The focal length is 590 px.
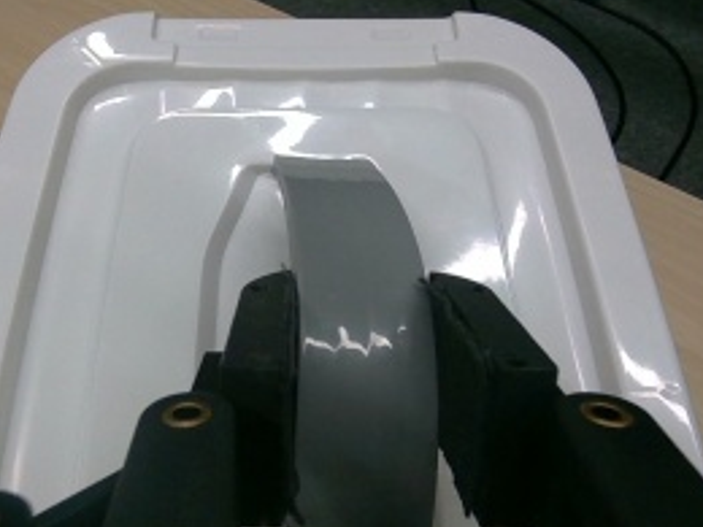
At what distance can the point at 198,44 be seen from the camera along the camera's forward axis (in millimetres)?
174

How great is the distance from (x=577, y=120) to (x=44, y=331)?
6.19 inches

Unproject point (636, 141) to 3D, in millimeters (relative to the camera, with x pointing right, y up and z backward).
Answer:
(622, 266, -1338)

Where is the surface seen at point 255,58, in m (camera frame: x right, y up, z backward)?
(-0.029, 0.061, -0.175)

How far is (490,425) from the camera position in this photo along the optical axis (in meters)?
0.072

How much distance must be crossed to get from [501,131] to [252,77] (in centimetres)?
7.5

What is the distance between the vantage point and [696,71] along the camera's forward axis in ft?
4.829

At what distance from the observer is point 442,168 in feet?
0.558

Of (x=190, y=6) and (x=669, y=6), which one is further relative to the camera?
(x=669, y=6)

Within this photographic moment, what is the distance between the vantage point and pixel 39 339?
14.1 cm

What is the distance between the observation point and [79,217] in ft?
0.519

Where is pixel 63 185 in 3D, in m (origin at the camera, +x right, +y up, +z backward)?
(-0.081, 0.022, -0.161)

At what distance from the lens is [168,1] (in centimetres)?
50.8

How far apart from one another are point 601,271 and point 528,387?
0.087 m

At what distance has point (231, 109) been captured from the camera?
6.78 inches

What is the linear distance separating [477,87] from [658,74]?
1.503 meters

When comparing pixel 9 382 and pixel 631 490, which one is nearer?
pixel 631 490

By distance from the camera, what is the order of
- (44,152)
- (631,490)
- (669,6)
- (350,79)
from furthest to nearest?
1. (669,6)
2. (350,79)
3. (44,152)
4. (631,490)

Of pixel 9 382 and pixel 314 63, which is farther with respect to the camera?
pixel 314 63

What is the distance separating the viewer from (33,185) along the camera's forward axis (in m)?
0.155

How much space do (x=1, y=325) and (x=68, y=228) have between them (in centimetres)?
3.3

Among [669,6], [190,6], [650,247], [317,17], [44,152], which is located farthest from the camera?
[669,6]

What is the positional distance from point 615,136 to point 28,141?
1.377m
